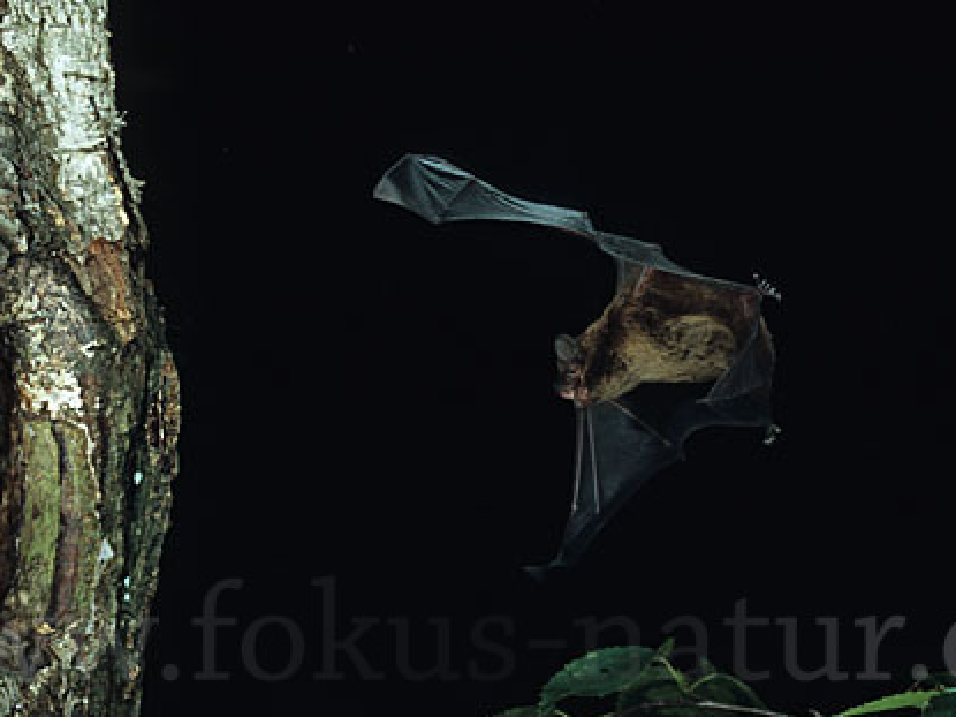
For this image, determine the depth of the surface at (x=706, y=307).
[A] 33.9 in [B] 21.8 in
[A]
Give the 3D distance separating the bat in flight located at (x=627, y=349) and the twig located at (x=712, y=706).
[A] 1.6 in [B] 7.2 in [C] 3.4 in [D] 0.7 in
[B]
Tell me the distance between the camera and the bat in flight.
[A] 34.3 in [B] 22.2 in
[A]
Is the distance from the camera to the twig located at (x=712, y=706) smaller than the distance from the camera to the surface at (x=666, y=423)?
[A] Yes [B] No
[A]
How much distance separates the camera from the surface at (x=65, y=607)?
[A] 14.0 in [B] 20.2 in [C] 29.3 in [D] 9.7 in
[C]
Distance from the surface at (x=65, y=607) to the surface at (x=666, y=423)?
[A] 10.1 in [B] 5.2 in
[A]
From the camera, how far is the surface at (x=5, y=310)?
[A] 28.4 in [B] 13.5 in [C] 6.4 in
[A]
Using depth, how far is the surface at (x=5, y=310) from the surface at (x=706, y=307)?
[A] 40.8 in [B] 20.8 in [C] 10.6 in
[C]
